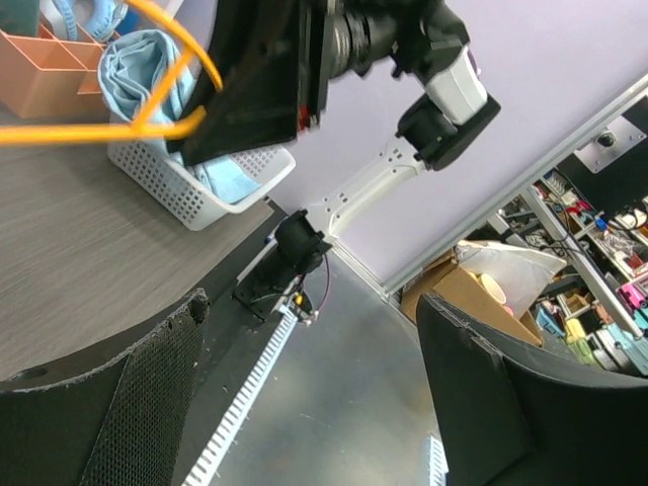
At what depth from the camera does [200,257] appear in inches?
25.17

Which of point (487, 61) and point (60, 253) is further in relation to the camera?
point (487, 61)

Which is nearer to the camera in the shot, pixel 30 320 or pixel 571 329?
pixel 30 320

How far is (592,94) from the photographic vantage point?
73.8cm

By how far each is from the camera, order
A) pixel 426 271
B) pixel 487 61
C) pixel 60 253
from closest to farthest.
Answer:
pixel 60 253, pixel 487 61, pixel 426 271

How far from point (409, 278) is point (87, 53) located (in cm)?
79.0

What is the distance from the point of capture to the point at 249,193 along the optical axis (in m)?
0.736

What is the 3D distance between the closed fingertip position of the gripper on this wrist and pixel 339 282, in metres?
0.731

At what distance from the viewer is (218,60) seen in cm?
24.5

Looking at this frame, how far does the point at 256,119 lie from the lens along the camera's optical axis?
10.20 inches

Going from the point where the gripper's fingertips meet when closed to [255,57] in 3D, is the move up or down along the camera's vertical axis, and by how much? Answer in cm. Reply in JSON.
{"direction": "up", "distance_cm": 12.9}

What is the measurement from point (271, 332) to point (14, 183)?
15.78 inches

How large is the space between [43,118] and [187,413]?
49.5cm

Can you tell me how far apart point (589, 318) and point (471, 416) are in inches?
198.44

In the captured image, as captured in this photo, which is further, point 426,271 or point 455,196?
point 426,271

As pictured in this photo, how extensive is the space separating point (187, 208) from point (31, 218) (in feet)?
0.666

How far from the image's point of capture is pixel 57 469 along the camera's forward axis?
6.3cm

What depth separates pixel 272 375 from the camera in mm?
579

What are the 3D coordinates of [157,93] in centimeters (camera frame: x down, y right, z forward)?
(-8.7, -9.6, 22.6)

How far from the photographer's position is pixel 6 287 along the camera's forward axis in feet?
1.354

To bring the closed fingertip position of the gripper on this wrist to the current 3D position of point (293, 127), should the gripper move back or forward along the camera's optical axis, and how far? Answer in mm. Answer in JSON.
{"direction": "forward", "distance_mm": 125}

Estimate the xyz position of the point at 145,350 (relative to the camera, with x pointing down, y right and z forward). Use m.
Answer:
(0.024, -0.041, 0.089)

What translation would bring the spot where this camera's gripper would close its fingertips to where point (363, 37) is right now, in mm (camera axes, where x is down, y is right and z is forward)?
(-170, 32, 139)

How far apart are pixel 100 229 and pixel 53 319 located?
15.6 cm

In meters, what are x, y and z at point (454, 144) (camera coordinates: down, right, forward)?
(-0.140, 0.180, 0.552)

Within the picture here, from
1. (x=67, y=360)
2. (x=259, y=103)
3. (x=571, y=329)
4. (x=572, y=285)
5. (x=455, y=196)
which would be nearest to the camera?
(x=67, y=360)

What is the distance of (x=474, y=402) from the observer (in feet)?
0.304
